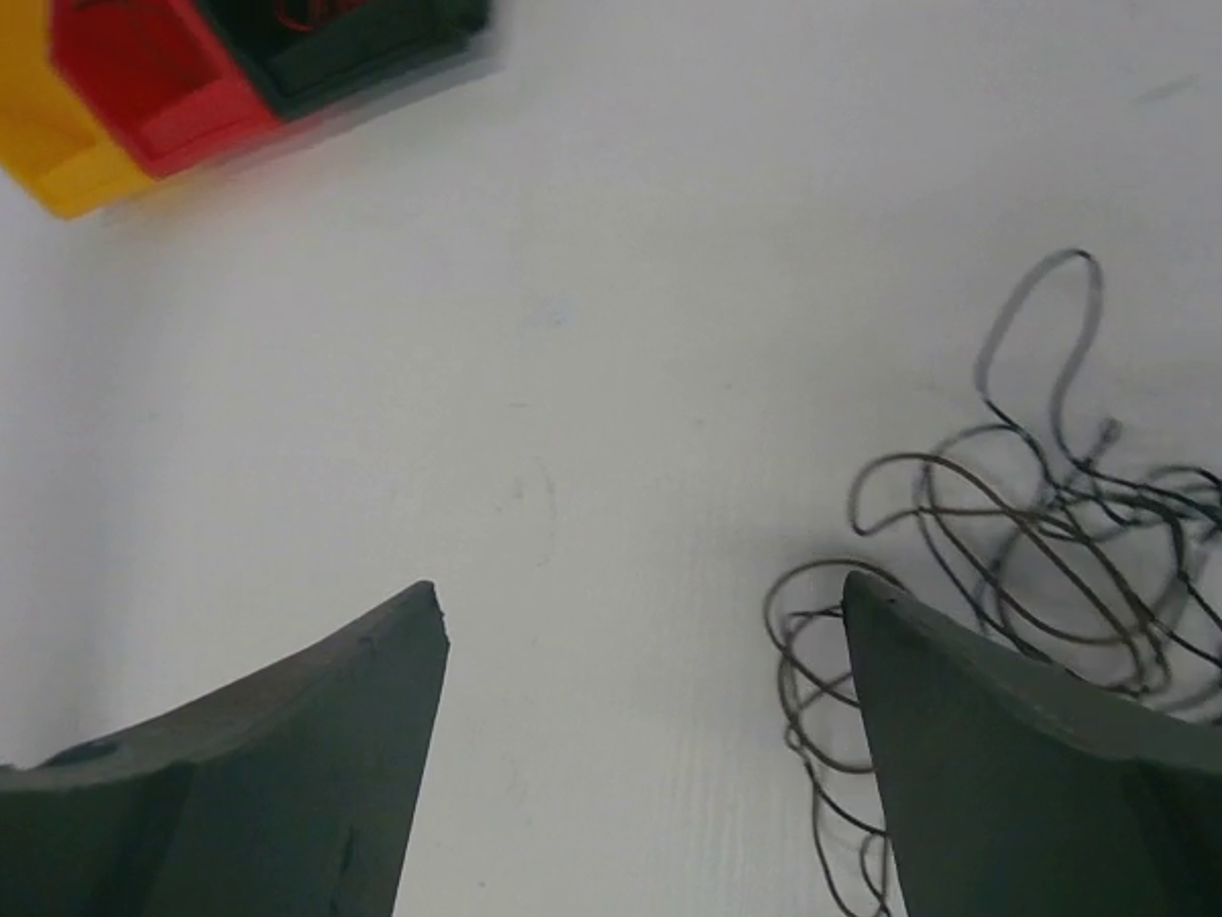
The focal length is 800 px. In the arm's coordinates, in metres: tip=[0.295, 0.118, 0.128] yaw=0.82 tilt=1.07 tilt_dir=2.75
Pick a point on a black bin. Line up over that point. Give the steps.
Black bin: at (304, 62)
Spot straight below the gripper: (852, 581)
Gap right in the picture ≈ -0.223 m
Gap up in the picture ≈ 0.224 m
Picture right, in the arm's axes = (cos(yaw), sin(yaw)) = (cos(0.82), sin(0.82)) = (0.682, 0.731)
Picture up, in the arm's axes = (-sin(yaw), cos(yaw)) = (-0.731, 0.682)
Move = gap right × picture right + gap up × picture up = -0.223 × (0.682, 0.731) + 0.224 × (-0.731, 0.682) = (-0.316, -0.010) m
New position = tip + move = (0.295, 0.118) + (-0.316, -0.010) = (-0.021, 0.108) m
Length of the move = √((-0.316)² + (-0.010)²) = 0.316 m
Lined up to begin with (within 0.02 m)? 0.316 ≥ 0.02, so no
